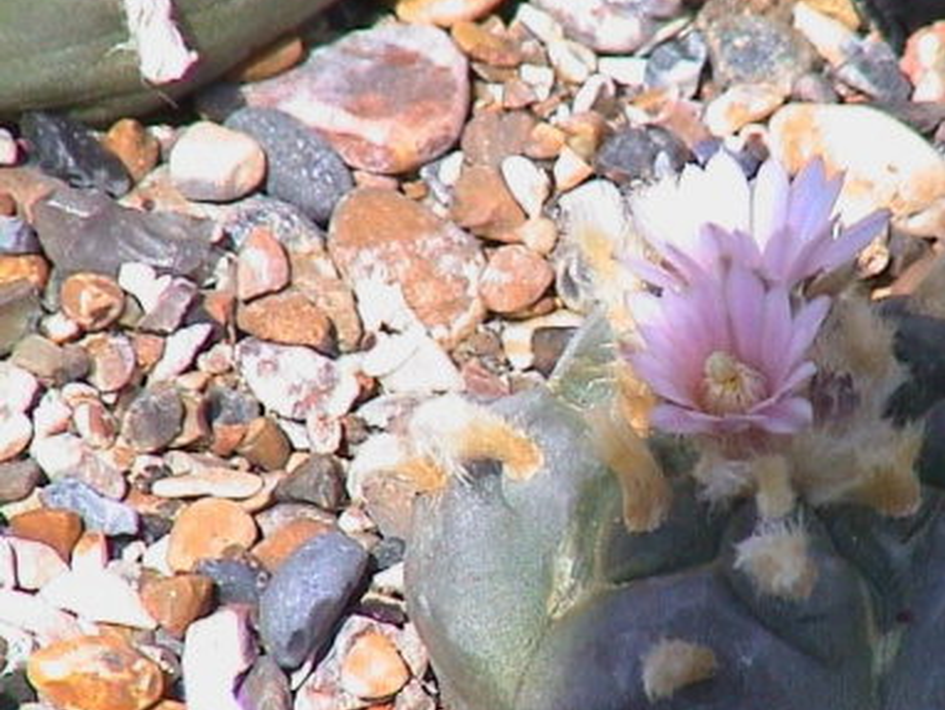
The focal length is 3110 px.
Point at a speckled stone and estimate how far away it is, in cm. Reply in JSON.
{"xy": [374, 95], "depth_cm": 40.4}
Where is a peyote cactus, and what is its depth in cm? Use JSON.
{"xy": [785, 557], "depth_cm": 27.4}
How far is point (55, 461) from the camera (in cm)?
36.3
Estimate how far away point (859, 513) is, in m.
0.29
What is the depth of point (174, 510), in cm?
36.1
